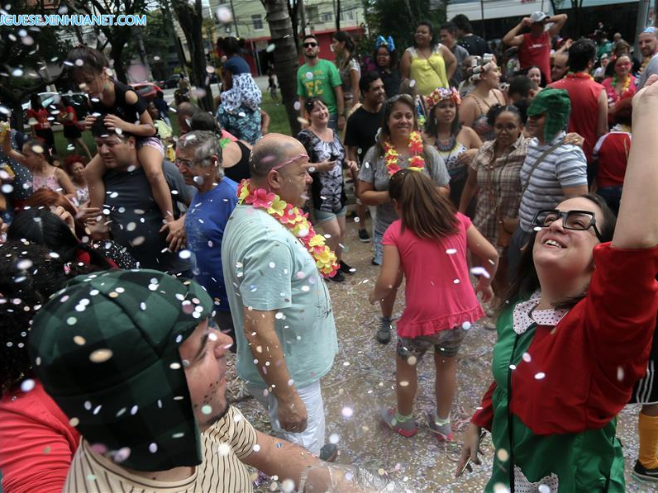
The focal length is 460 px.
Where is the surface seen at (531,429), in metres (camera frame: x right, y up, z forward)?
(0.65, -0.59, 1.48)

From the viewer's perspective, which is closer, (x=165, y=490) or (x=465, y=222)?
(x=165, y=490)

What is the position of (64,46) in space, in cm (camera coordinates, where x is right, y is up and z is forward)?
(-649, 490, 1115)

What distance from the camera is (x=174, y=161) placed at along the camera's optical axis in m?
5.71

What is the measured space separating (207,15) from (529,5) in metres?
21.1

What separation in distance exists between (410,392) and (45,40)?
1166 centimetres

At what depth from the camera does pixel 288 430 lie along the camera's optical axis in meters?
2.04

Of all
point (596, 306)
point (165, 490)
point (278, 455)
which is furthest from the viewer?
point (278, 455)

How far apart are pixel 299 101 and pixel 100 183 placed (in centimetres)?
334

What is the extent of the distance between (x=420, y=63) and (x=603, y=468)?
18.1 feet

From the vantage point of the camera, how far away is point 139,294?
92cm

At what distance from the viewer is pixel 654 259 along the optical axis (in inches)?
43.2

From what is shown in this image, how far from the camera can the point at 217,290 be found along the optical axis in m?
2.88

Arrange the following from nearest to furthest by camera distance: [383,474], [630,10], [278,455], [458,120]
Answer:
1. [278,455]
2. [383,474]
3. [458,120]
4. [630,10]

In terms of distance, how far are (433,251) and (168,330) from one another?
6.20ft

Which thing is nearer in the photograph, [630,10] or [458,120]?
[458,120]

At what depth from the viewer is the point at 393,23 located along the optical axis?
18987 millimetres

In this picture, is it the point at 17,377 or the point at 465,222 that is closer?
the point at 17,377

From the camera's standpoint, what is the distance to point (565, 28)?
26.4 m

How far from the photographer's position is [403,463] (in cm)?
268

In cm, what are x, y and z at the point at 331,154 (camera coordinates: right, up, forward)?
(2, 91, 448)

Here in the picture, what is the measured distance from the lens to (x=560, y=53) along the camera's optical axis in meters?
8.87

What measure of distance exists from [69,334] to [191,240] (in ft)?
6.61
